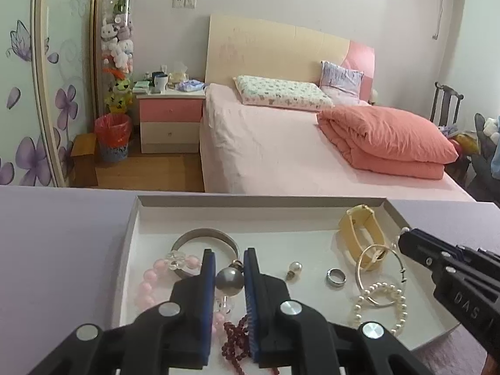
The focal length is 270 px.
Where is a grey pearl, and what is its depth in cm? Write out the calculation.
Pixel: (229, 280)
Edge pixels: (220, 292), (239, 270)
Span in the image = sqrt((239 - 220)^2 + (292 - 270)^2) = 29 px
Real span: about 1.4 cm
Depth = focal length * real span / span in the image = 270 * 1.4 / 29 = 13.0 cm
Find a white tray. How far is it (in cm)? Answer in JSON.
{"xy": [287, 229], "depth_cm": 30.7}
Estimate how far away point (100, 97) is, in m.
1.885
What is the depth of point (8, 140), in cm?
83.3
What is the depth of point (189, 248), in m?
0.266
